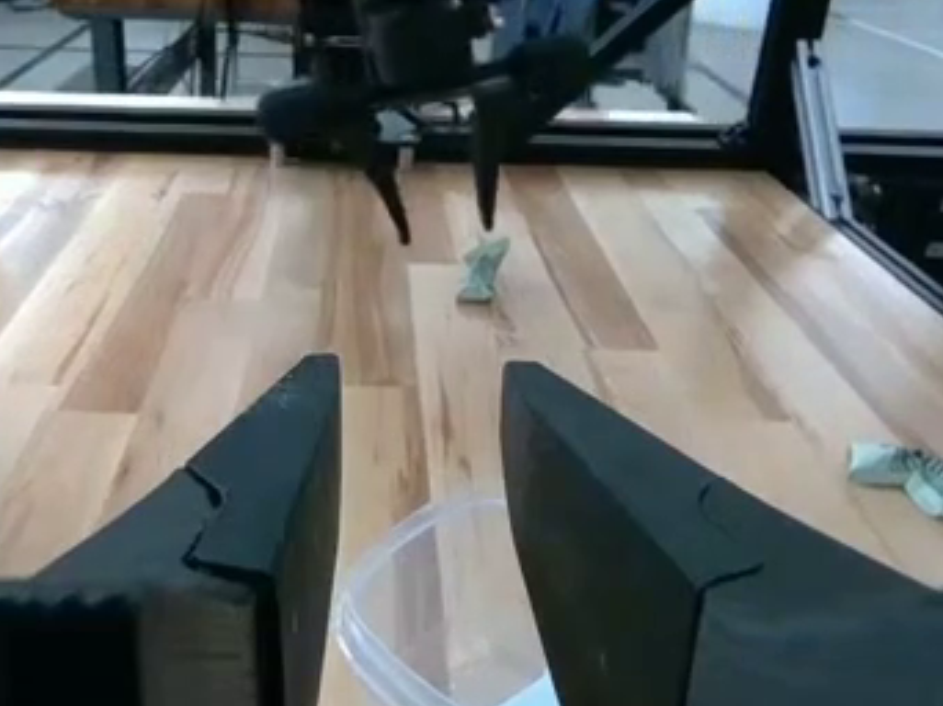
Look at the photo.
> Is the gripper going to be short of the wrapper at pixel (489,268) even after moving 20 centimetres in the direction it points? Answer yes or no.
Yes
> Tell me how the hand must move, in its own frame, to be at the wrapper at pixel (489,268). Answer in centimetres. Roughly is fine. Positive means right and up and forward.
7, -14, 42
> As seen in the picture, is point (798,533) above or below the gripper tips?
Below
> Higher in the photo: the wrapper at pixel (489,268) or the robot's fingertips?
The wrapper at pixel (489,268)
